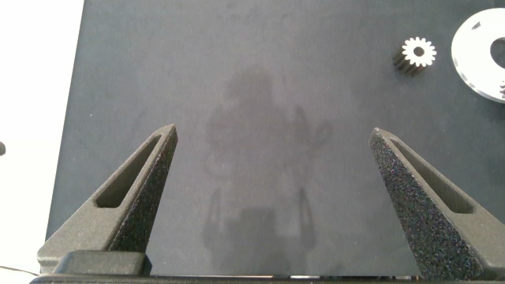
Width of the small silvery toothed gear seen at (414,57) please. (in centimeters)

Approximately 4.0 cm.

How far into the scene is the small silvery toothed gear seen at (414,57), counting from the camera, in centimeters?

Approximately 32.2 cm.

